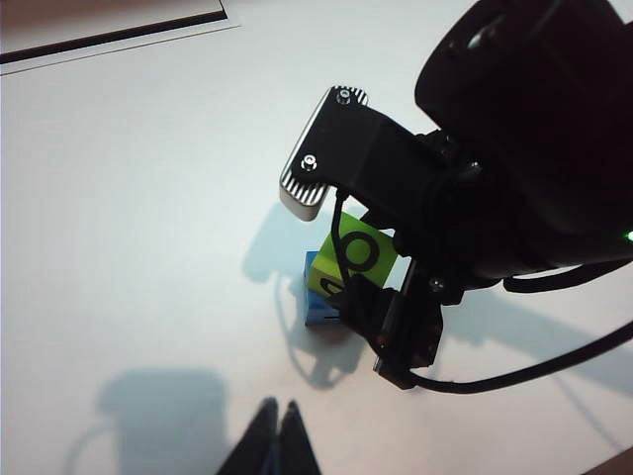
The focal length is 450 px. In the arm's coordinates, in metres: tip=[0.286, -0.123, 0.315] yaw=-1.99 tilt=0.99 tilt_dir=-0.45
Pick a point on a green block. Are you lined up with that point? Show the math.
Green block: at (370, 252)
Where the gripper would land if lowered vertically: (286, 460)
Offset right in the image ≈ 0.051 m
Offset up in the image ≈ 0.130 m
Image right, in the arm's axes = (cos(yaw), sin(yaw)) = (cos(-1.99), sin(-1.99)) = (-0.407, -0.913)
Image up, in the arm's axes = (-sin(yaw), cos(yaw)) = (0.913, -0.407)
Move = offset right × image right + offset up × image up = 0.051 × (-0.407, -0.913) + 0.130 × (0.913, -0.407) = (0.098, -0.099) m
Target = tip + move = (0.286, -0.123) + (0.098, -0.099) = (0.384, -0.222) m
Length of the move = √(0.098² + (-0.099)²) = 0.139 m
Lined up (within 0.02 m)? 0.139 ≥ 0.02, so no
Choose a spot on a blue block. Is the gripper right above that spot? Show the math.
Blue block: at (319, 314)
Where the gripper would land if lowered vertically: (286, 460)
Offset right in the image ≈ 0.019 m
Offset up in the image ≈ 0.106 m
Image right, in the arm's axes = (cos(yaw), sin(yaw)) = (cos(-1.99), sin(-1.99)) = (-0.407, -0.913)
Image up, in the arm's axes = (-sin(yaw), cos(yaw)) = (0.913, -0.407)
Move = offset right × image right + offset up × image up = 0.019 × (-0.407, -0.913) + 0.106 × (0.913, -0.407) = (0.089, -0.060) m
Target = tip + move = (0.286, -0.123) + (0.089, -0.060) = (0.375, -0.183) m
Length of the move = √(0.089² + (-0.060)²) = 0.107 m
Lined up (within 0.02 m)? 0.107 ≥ 0.02, so no
